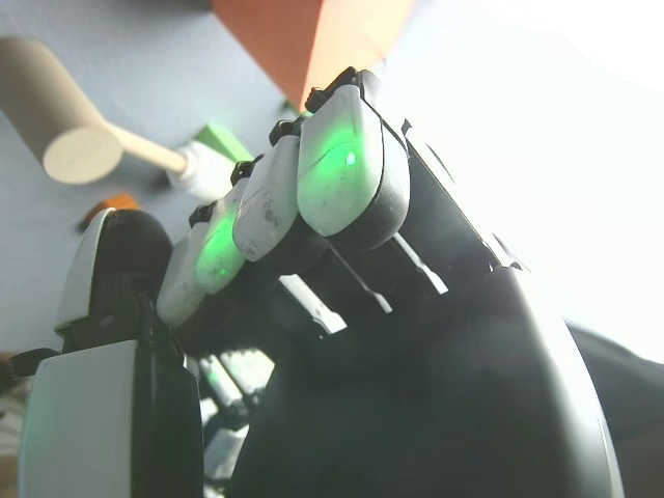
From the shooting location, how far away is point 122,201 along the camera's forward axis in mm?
359

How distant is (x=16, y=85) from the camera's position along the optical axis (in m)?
0.173

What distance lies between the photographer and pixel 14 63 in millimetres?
176
